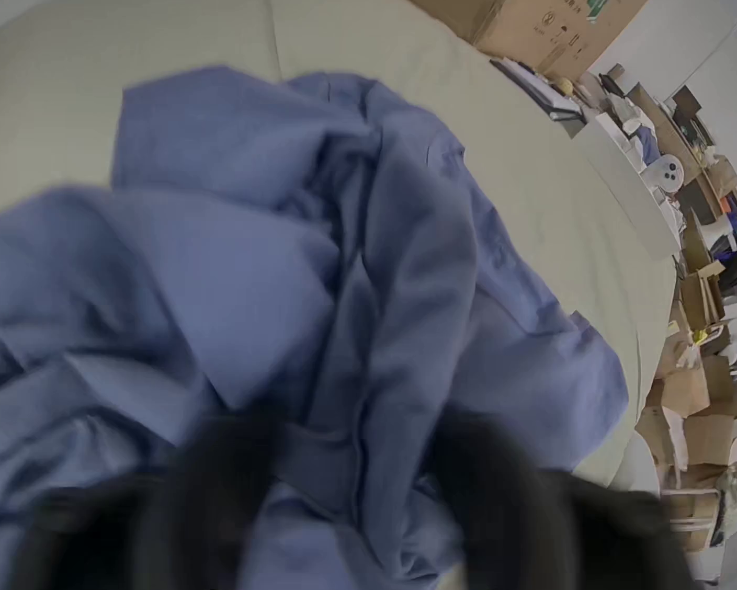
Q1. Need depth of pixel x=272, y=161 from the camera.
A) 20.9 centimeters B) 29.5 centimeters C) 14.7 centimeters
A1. C

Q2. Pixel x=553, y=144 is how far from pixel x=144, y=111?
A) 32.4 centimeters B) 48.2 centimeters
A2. B

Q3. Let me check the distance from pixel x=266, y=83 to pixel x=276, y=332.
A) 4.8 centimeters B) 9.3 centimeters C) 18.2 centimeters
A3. C

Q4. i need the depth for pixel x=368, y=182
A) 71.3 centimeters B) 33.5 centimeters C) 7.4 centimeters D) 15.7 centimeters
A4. D

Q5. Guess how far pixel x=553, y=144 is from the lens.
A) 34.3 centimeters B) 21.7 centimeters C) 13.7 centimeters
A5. A

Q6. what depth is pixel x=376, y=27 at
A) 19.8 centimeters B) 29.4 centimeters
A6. B

